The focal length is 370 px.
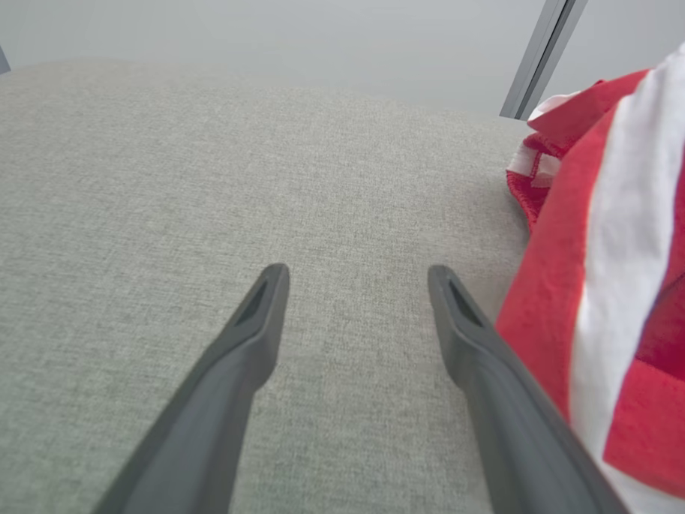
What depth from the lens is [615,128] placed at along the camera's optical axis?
0.101m

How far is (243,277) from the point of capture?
0.171m

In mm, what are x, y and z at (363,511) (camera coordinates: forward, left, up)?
(115, -7, -80)

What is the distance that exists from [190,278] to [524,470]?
151 millimetres

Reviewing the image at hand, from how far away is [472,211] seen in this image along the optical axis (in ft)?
0.726

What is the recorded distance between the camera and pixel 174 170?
22.5cm

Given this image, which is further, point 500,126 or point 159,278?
point 500,126

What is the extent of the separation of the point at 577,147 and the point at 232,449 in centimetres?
12.9

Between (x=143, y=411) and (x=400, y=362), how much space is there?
93mm

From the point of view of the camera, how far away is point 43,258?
0.171 metres

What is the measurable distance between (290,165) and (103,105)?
0.163m

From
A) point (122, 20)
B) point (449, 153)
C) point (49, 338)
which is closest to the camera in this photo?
point (49, 338)

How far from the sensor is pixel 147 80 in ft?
1.082

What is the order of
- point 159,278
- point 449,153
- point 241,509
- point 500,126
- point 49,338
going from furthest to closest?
point 500,126 > point 449,153 > point 159,278 > point 49,338 > point 241,509

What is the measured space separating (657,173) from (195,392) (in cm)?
12.3

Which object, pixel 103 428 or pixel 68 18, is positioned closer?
pixel 103 428

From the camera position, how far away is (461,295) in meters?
0.090

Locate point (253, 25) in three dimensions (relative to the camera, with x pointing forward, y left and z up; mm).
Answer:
(612, 148, 387)

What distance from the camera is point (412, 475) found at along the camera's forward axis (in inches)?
4.80

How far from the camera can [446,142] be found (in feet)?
0.955

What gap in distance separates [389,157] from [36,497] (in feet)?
0.791

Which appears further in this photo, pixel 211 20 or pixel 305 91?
pixel 211 20

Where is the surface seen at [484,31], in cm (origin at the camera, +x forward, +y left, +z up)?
(56.1, -22.6, 36.2)
